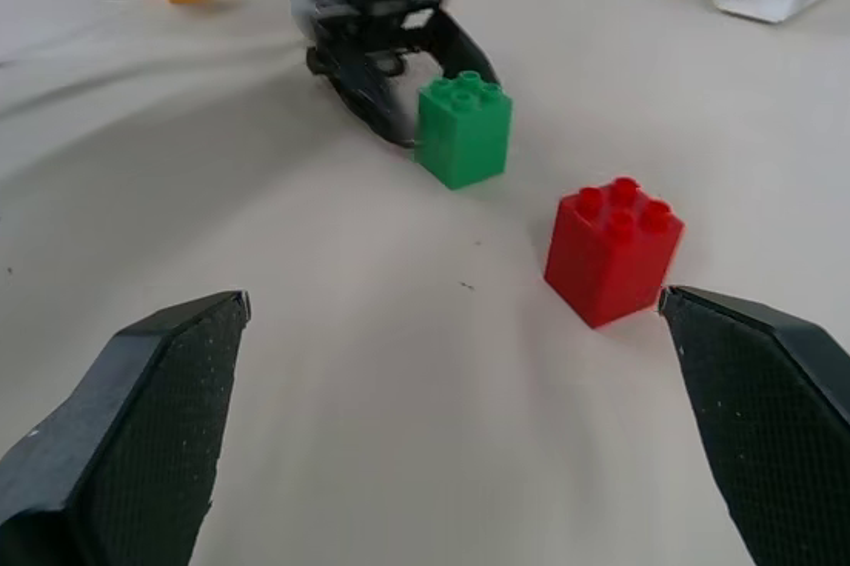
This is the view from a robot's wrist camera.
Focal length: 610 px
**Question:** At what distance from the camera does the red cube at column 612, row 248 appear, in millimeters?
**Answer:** 204

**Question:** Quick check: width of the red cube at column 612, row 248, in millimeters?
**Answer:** 43

